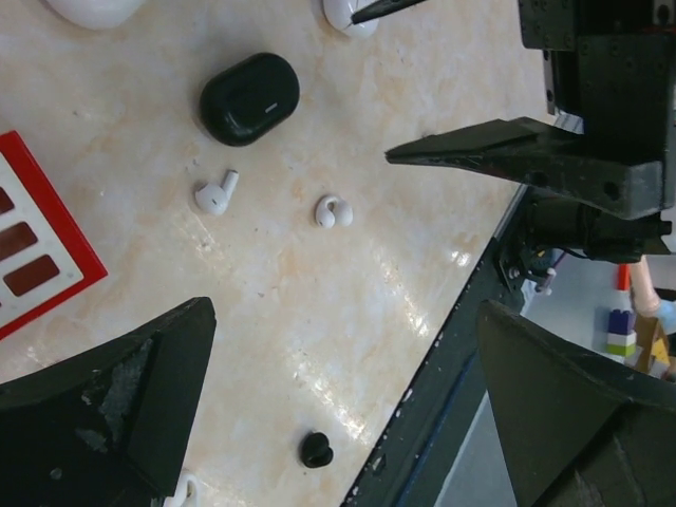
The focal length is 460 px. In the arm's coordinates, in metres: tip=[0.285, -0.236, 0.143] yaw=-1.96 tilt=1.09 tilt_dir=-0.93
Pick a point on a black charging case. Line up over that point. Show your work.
Black charging case: pixel (250, 95)
Where the gripper would land: (170, 288)
Gap right in the image ≈ 0.032 m
Gap up in the image ≈ 0.104 m
Image right, in the arm's axes = (cos(yaw), sin(yaw)) = (cos(-1.96), sin(-1.96)) = (-0.379, -0.925)
Image up, in the arm's axes = (-sin(yaw), cos(yaw)) = (0.925, -0.379)
Move = gap right · image right + gap up · image up = 0.032 · (-0.379, -0.925) + 0.104 · (0.925, -0.379) = (0.084, -0.069) m
Target = tip + move = (0.285, -0.236) + (0.084, -0.069) = (0.369, -0.305) m
Length of the move = √(0.084² + (-0.069)²) = 0.109 m
Lined up before moving (within 0.02 m)? 0.109 ≥ 0.02, so no
